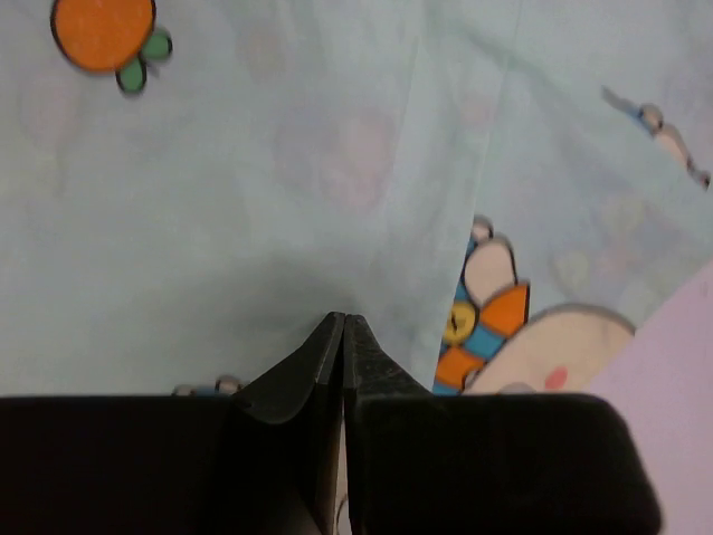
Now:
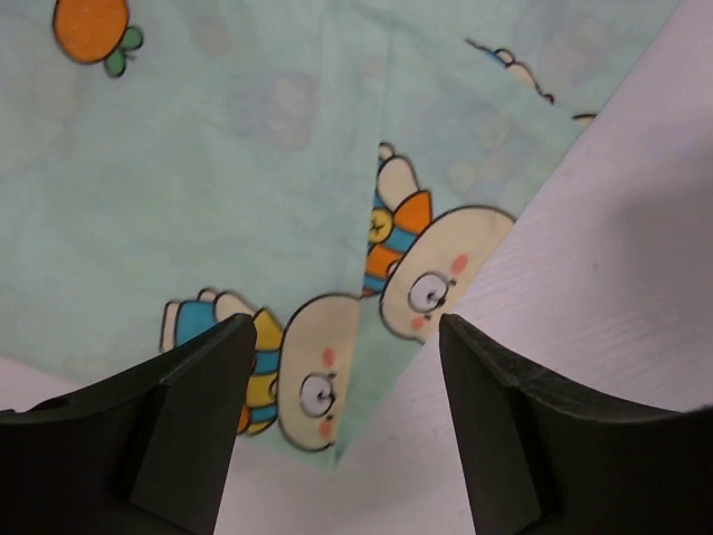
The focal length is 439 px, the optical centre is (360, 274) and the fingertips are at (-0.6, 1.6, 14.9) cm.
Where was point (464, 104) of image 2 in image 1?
[589, 176]
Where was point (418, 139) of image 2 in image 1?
[523, 216]
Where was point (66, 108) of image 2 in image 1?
[64, 129]
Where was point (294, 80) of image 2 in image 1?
[368, 122]
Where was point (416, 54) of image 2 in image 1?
[535, 104]
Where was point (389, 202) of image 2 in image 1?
[475, 295]
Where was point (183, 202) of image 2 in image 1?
[205, 265]
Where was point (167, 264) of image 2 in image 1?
[177, 341]
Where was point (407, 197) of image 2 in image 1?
[499, 290]
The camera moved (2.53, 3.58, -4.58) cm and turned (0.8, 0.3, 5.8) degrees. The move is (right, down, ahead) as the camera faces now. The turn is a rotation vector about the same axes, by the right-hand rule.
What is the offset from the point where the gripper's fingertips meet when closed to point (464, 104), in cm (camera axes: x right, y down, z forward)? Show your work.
In image 1: (589, 176)
Lens distortion: small
Without the rotation = (589, 176) rotated by (-0.8, -0.3, -5.8) degrees = (575, 160)
Disparity in x = 575 - 464 = 111 px
Pixels from centre = 575 - 360 = 215 px
Depth = (focal length × move right - pixels from centre × move ahead) / disparity = (439 × 2.53 - 215 × (-4.58)) / 111 = (1110.67 - (-984.7)) / 111 = 2095.37 / 111 = 18.9 cm
Right of the camera = (x - centre x) × depth / focal length = (464 - 360) × 18.9 / 439 = 4.5 cm
Down from the camera = (y - centre y) × depth / focal length = (104 - 274) × 18.9 / 439 = -7.3 cm
Offset = (right, down, depth) - fingertips = (4.5, -7.3, 18.9) - (-0.6, 1.6, 14.9) = (5.1, -8.9, 4.0) cm
Would the fingertips close on that exact spot? no
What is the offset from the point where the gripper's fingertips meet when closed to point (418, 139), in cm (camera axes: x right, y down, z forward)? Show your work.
In image 1: (523, 216)
Lens distortion: small
Without the rotation = (523, 216) rotated by (-0.8, -0.3, -5.8) degrees = (514, 206)
Disparity in x = 514 - 418 = 96 px
Pixels from centre = 514 - 360 = 154 px
Depth = (focal length × move right - pixels from centre × move ahead) / disparity = (439 × 2.53 - 154 × (-4.58)) / 96 = (1110.67 - (-705.32)) / 96 = 1815.99 / 96 = 18.9 cm
Right of the camera = (x - centre x) × depth / focal length = (418 - 360) × 18.9 / 439 = 2.5 cm
Down from the camera = (y - centre y) × depth / focal length = (139 - 274) × 18.9 / 439 = -5.8 cm
Offset = (right, down, depth) - fingertips = (2.5, -5.8, 18.9) - (-0.6, 1.6, 14.9) = (3.1, -7.4, 4.0) cm
Would the fingertips close on that exact spot? no
